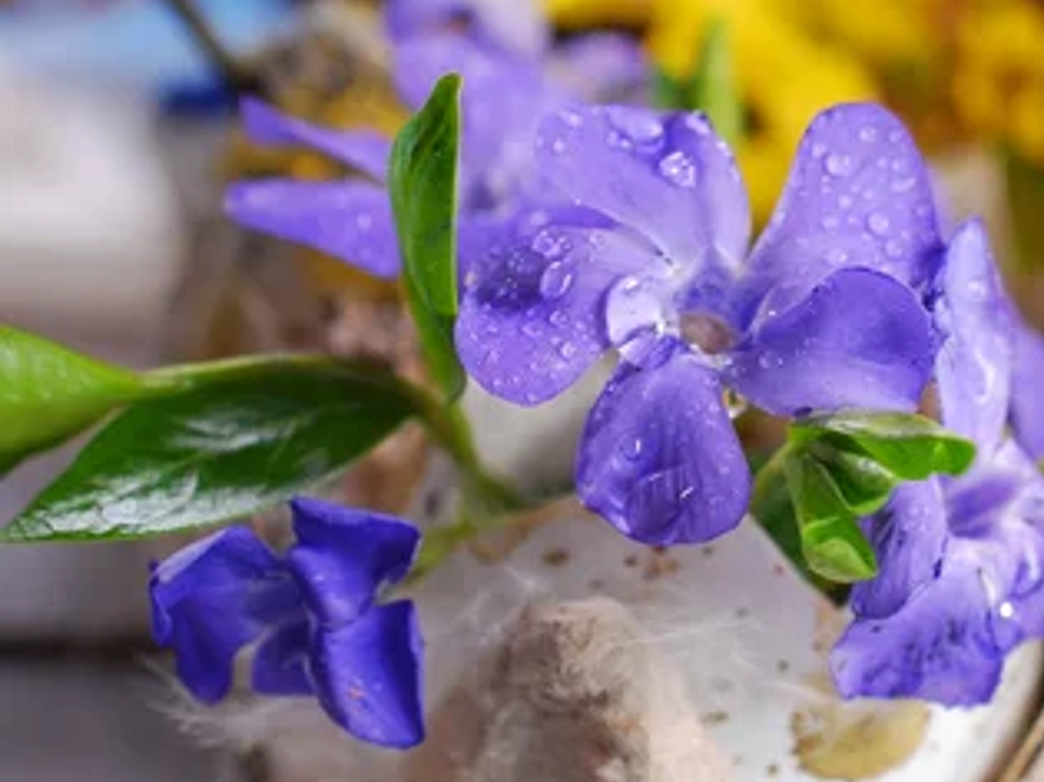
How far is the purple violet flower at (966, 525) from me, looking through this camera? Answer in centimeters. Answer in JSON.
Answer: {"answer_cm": 27.0}
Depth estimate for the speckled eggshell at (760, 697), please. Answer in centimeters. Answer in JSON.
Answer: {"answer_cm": 27.5}
